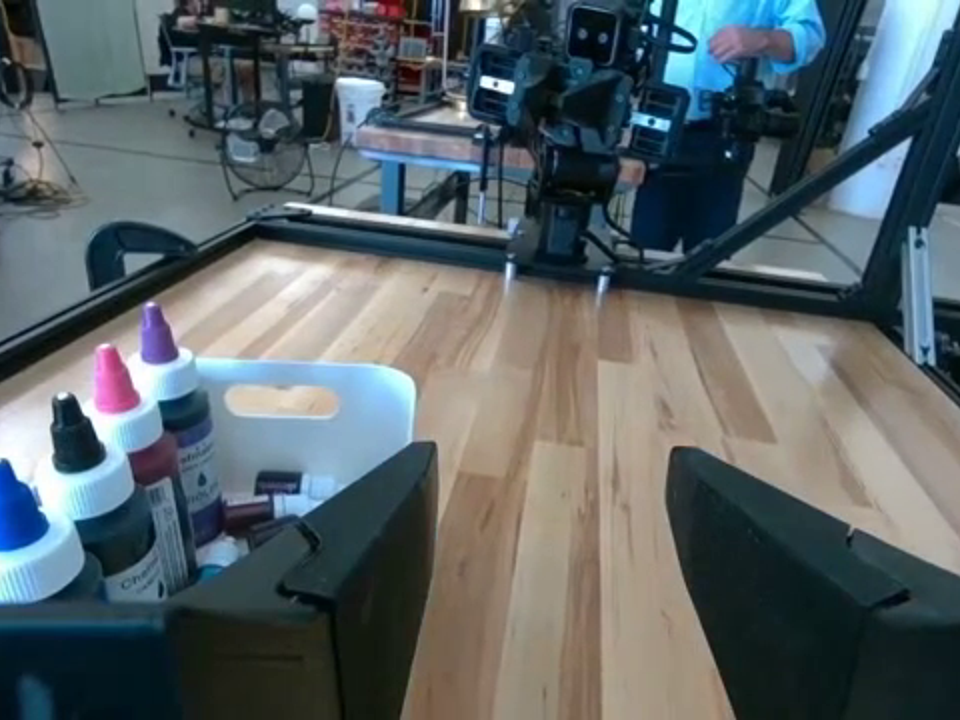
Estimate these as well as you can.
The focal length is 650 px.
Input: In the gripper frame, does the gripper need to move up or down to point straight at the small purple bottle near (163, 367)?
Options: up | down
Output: down
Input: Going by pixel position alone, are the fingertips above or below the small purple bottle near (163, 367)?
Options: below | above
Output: below
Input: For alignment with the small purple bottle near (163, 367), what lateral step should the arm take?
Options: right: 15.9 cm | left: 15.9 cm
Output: left: 15.9 cm
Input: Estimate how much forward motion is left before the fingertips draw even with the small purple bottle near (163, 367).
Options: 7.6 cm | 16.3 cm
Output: 16.3 cm
